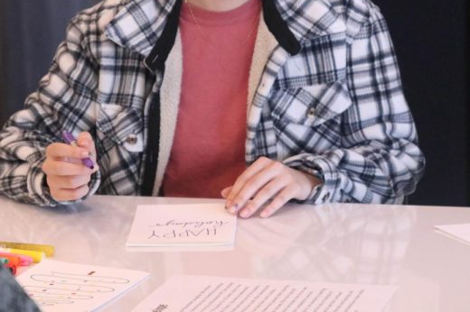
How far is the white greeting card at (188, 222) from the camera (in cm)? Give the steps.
Edge pixels: (130, 227), (236, 225)
Physical size ≈ 14.2 cm
Size in the image = sqrt((236 - 130)^2 + (227 - 225)^2) = 106 px
Focal length ≈ 2220 px
Depth = focal length * physical size / size in the image = 2220 * 14.2 / 106 = 297.4 cm
